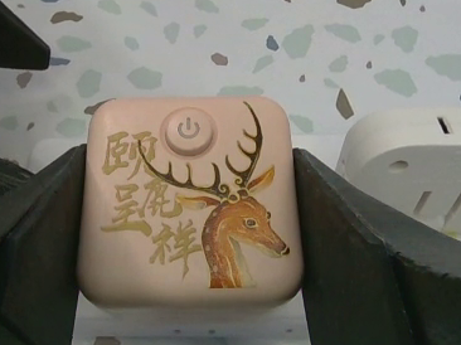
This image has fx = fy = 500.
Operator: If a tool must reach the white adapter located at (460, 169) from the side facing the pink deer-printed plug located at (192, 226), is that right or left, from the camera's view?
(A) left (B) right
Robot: (A)
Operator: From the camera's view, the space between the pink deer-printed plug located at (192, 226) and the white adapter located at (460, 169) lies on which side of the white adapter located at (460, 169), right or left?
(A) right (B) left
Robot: (B)
